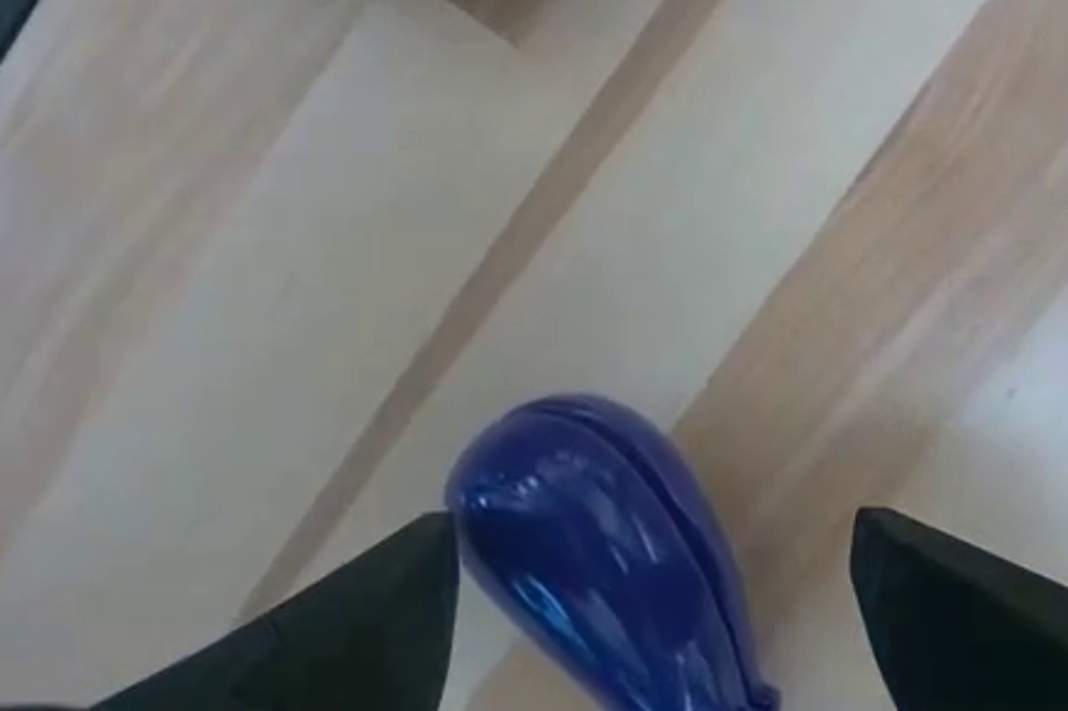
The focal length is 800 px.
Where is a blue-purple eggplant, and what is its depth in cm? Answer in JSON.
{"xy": [604, 580], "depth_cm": 10.7}
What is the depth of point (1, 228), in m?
0.149
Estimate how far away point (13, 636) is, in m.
0.151
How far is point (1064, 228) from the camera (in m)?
0.128
